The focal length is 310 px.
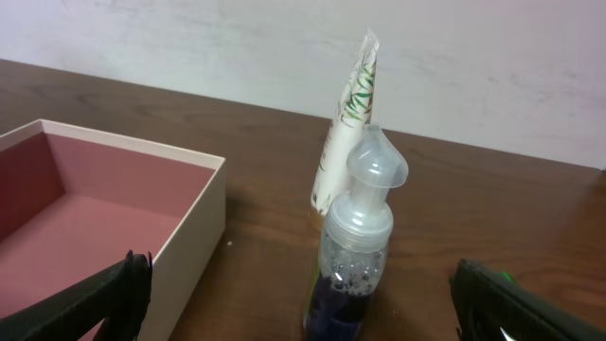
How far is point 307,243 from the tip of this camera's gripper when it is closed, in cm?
24.0

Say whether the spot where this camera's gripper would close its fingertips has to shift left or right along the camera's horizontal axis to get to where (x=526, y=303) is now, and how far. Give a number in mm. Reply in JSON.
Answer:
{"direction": "right", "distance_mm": 48}

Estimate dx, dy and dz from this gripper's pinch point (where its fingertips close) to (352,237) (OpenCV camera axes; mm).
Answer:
(30, 3, 77)

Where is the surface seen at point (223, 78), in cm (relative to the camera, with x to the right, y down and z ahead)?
(-14.3, -17.0, 57.4)

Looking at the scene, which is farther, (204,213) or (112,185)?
(112,185)

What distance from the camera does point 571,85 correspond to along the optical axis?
0.496 meters

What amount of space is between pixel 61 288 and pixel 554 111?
2.350ft

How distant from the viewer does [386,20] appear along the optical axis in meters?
0.481

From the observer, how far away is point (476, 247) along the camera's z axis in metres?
0.360

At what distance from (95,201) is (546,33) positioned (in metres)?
0.656

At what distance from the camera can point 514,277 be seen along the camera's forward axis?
1.080 ft

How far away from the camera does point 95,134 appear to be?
287 millimetres

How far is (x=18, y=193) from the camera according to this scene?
28.1cm

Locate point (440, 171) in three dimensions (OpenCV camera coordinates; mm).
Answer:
(226, 4, 492)

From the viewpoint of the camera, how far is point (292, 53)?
531 mm

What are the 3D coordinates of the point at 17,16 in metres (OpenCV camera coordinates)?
(-0.521, -0.281, 0.563)

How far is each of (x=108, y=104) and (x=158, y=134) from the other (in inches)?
5.58

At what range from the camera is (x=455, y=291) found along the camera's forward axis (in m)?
0.093

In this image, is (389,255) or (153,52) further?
(153,52)

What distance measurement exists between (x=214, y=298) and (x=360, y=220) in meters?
0.164

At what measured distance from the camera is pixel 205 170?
0.914 feet

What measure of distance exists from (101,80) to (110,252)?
463 millimetres

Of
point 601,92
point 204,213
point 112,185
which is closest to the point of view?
point 204,213

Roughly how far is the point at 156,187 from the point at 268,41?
33.6cm

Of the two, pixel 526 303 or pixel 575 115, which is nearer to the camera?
pixel 526 303

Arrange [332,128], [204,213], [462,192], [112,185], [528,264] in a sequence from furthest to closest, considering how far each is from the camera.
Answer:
[462,192]
[528,264]
[112,185]
[332,128]
[204,213]

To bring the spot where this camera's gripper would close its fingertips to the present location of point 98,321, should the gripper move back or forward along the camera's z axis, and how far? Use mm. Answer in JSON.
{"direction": "back", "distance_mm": 20}
